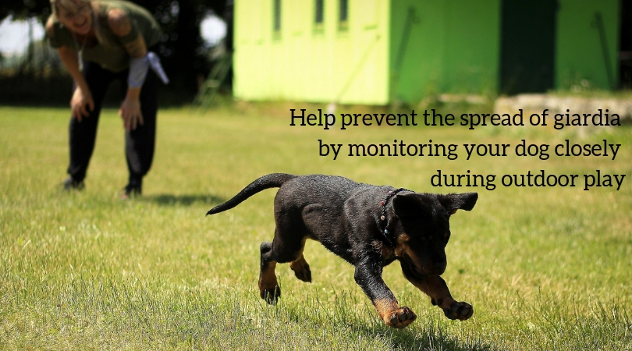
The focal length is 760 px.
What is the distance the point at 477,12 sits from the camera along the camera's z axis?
18.8m

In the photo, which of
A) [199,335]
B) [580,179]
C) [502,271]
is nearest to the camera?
[199,335]

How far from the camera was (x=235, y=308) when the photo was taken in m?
3.84

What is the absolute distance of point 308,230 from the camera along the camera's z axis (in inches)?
150

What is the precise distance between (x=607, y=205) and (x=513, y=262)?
285cm

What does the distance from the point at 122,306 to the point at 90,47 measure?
3893mm

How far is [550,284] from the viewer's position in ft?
16.8

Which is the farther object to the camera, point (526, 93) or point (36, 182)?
point (526, 93)

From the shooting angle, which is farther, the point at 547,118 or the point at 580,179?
the point at 547,118

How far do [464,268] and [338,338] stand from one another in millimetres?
2204

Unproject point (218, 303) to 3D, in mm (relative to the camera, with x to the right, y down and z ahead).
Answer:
(-508, 667, 3959)

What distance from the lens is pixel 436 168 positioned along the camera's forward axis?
36.3 feet

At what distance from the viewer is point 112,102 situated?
90.7 feet

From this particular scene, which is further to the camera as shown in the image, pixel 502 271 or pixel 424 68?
pixel 424 68

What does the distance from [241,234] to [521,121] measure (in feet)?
33.8

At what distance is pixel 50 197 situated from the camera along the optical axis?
23.5ft

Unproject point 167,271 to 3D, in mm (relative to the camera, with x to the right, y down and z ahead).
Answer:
(-952, 612, 4852)

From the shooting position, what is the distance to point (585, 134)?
13.8 metres

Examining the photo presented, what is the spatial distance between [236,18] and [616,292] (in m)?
23.9

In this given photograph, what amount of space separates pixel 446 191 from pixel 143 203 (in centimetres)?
380

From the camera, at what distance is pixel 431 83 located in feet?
60.4

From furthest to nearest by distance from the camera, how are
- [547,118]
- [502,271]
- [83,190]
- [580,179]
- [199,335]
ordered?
[547,118] > [580,179] > [83,190] > [502,271] > [199,335]

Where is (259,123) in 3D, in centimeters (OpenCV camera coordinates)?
(-153, -140, 2048)
